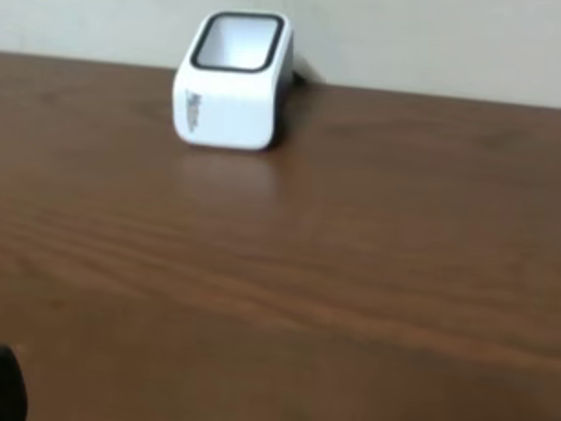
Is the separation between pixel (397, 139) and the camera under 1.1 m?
Yes.
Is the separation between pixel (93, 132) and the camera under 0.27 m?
No.
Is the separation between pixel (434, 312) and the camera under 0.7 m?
Yes.
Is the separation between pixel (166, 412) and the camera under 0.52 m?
Yes.
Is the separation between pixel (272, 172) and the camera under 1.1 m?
Yes.
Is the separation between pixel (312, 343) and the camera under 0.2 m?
No.
